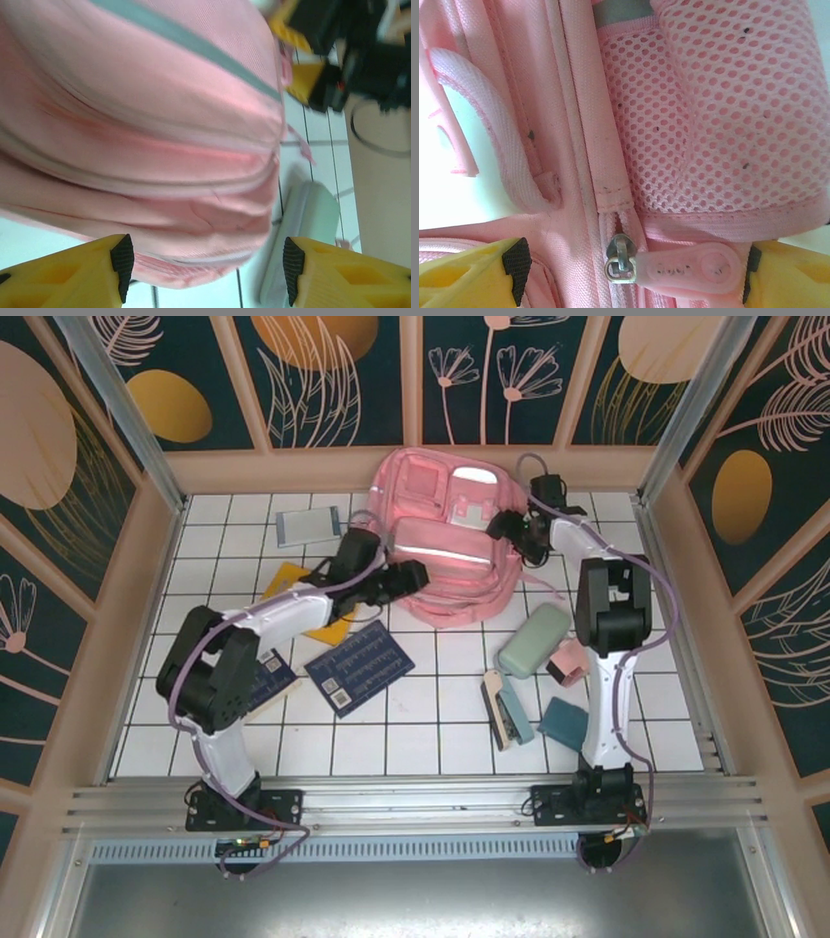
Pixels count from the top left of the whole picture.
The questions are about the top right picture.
- Is the spot at pixel (787, 272) more remote from the camera than the spot at pixel (595, 164)?
- No.
- What distance separates the spot at pixel (724, 118) from the camera? Measure in m. Reply in plain English.
- Close to 0.075 meters.
- What distance is the spot at pixel (747, 13) from the camera at? Measure in m. Reply in plain English.
- I'd estimate 0.073 meters.
- Distance of the spot at pixel (633, 98) from the lens? Measure in m. Reply in plain English.
- Looks like 0.090 meters.
- Need depth of the spot at pixel (726, 214) from the camera. Measure in m. Reply in plain English.
- It's 0.078 meters away.
- I need the actual distance from the spot at pixel (747, 13) to the spot at pixel (595, 164), not the on-screen one. Measure in m. Reply in plain English.
- Close to 0.066 meters.
- Depth to the spot at pixel (632, 9), please. Measure in m. Reply in plain English.
- Maybe 0.086 meters.
